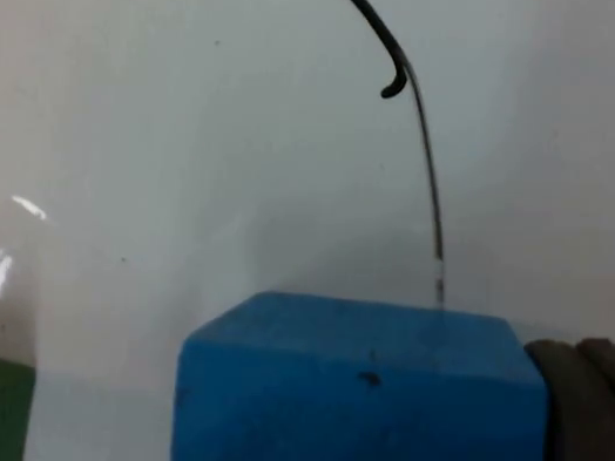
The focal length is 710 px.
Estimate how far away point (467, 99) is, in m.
0.145
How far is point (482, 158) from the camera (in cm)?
14.5
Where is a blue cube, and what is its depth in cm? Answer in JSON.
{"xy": [289, 378], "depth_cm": 9.9}
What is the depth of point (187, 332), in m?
0.155
